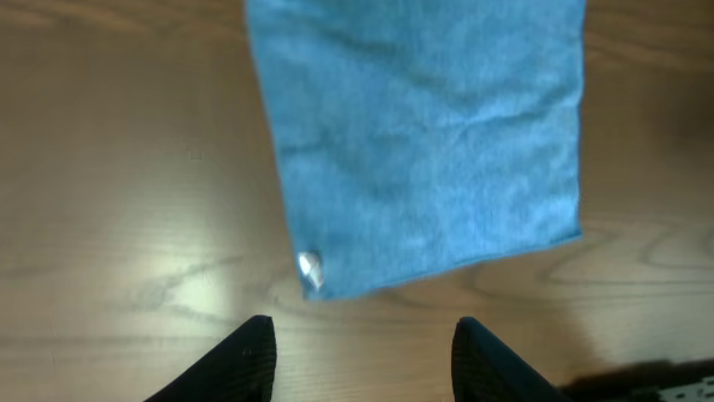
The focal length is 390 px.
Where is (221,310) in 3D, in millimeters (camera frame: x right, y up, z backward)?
(-122, -98, -352)

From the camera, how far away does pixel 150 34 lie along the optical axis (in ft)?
0.946

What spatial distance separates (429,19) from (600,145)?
233mm

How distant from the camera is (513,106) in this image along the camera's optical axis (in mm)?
371

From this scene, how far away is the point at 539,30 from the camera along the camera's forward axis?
0.359 metres

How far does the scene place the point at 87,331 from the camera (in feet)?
1.077

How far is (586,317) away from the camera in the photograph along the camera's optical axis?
46.4cm

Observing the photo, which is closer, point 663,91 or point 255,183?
point 255,183

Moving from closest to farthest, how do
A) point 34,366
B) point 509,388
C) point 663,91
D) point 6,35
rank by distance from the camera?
point 509,388
point 6,35
point 34,366
point 663,91

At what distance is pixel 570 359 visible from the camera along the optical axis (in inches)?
18.72

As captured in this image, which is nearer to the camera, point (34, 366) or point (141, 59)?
point (141, 59)

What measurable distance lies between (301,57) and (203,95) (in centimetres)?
8.4

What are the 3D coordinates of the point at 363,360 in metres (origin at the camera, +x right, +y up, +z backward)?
(0.006, -0.164, -0.402)

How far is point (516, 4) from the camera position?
0.348 meters

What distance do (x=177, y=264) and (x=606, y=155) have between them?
0.443m

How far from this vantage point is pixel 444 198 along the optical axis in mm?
377

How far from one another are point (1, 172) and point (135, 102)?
0.107 m

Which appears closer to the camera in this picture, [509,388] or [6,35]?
[509,388]

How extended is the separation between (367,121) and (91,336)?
29.8 centimetres

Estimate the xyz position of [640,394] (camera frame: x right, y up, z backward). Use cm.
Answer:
(35.7, -24.3, -48.4)

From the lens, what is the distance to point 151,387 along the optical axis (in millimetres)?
354

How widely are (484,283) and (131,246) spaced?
0.339 meters

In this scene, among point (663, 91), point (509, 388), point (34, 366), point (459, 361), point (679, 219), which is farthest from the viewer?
point (679, 219)
